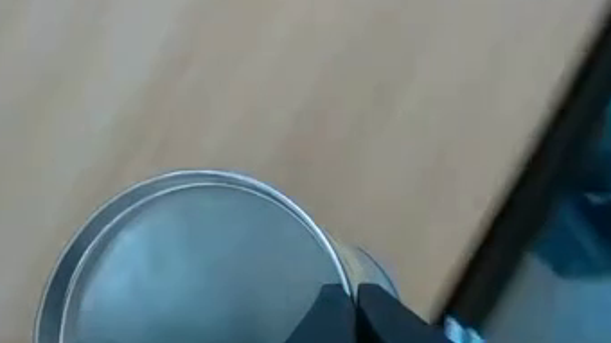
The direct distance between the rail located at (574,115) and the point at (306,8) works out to thirteen centimetres.
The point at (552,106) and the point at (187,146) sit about fifteen centimetres from each other.
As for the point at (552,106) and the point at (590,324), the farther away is the point at (590,324).
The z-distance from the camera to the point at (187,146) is twenty-two centimetres.
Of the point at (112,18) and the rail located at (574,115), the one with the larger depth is the rail located at (574,115).
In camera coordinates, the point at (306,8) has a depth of twenty-three centimetres.
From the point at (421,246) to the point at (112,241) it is fourteen centimetres.
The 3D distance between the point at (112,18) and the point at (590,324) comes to one hundred fourteen centimetres.
